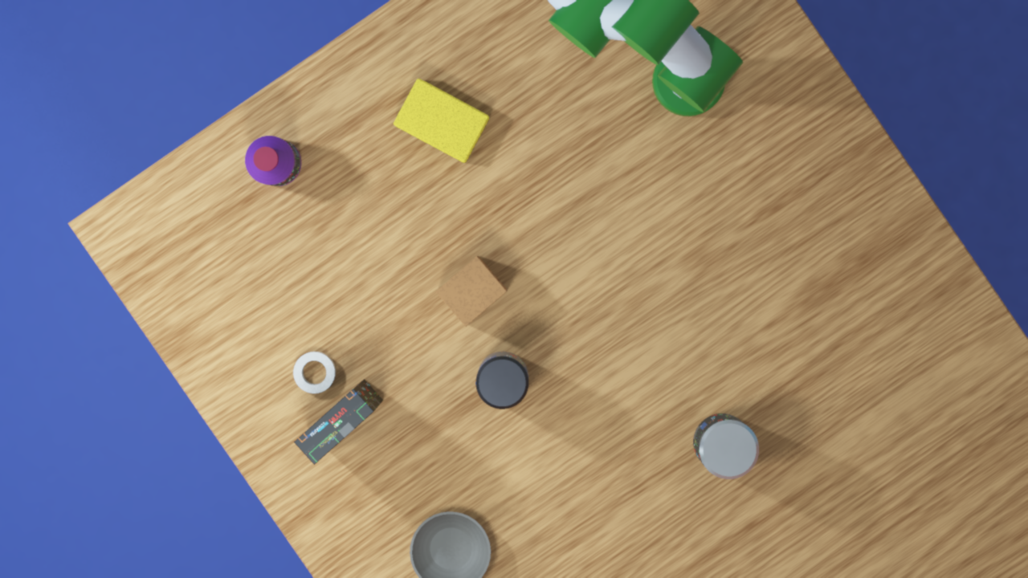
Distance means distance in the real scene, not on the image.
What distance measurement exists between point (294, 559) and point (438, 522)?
0.852 metres

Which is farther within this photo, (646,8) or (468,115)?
(468,115)

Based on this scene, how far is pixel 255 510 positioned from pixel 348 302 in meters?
0.886

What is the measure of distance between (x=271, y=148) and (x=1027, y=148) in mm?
1461

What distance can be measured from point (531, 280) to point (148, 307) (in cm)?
49.6

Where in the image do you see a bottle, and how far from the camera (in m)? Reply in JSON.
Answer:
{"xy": [273, 160], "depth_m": 2.683}

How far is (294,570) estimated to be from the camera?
3.615m

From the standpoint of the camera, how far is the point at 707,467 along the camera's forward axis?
2.721 metres

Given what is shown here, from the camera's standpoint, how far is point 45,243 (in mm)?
3603

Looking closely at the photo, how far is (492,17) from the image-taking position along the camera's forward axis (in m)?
2.816

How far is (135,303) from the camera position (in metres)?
2.826

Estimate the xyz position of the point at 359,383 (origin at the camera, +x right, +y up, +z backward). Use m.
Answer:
(-0.193, -0.118, -2.741)

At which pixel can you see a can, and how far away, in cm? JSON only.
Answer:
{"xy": [502, 380], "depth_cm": 270.5}

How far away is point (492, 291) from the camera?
2751 millimetres

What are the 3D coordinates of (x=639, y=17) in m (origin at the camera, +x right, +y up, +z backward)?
(0.143, 0.308, -2.485)

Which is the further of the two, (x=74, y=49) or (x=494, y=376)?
(x=74, y=49)

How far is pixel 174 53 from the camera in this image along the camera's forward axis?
3595 mm

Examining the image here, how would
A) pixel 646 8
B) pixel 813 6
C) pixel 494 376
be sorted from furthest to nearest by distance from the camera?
1. pixel 813 6
2. pixel 494 376
3. pixel 646 8

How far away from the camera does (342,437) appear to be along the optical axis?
2.646m
